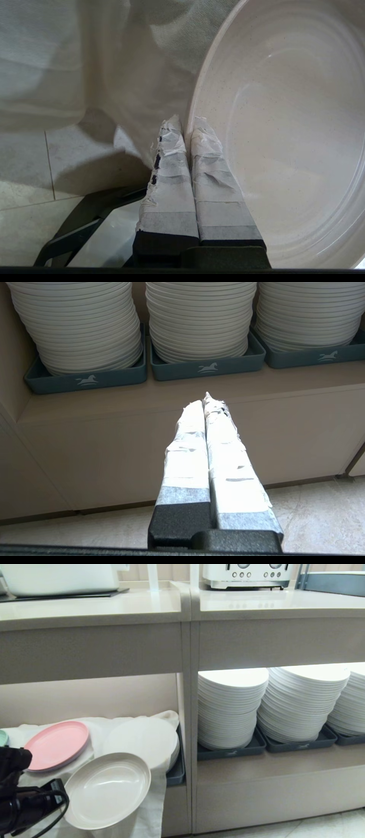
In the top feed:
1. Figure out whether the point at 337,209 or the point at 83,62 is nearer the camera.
The point at 337,209 is closer.
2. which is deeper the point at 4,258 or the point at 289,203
That would be the point at 4,258.
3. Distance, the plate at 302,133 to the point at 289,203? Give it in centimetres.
The distance is about 5.5 centimetres.
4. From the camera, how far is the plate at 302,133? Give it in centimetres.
Its depth is about 19.4 centimetres.
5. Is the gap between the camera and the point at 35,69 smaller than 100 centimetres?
Yes
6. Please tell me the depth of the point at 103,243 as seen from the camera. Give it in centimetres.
Depth: 43.5 centimetres.
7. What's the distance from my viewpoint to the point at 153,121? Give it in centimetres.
It's roughly 64.2 centimetres from the lens.
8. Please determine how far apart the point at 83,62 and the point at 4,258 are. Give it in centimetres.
Straight line: 51.5 centimetres.
